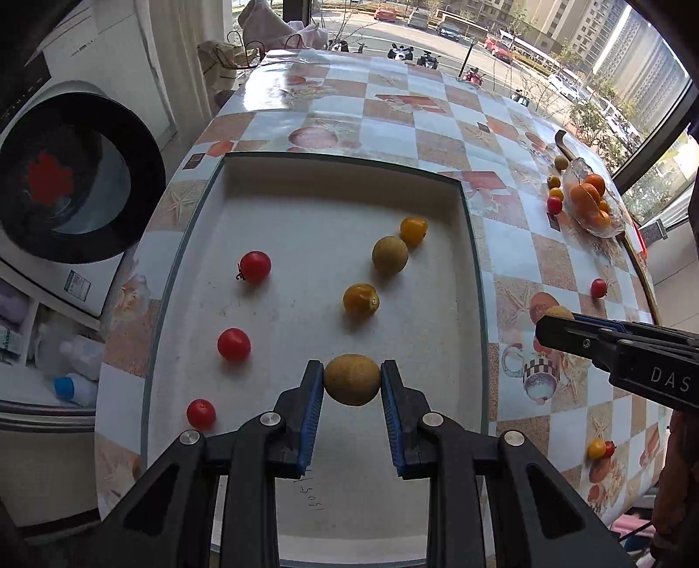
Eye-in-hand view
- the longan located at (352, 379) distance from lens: 10.6 cm.
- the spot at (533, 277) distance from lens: 22.3 cm.
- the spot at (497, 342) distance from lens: 19.5 cm.
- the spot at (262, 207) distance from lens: 21.0 cm.
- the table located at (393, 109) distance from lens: 29.2 cm.
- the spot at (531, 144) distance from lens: 32.3 cm.
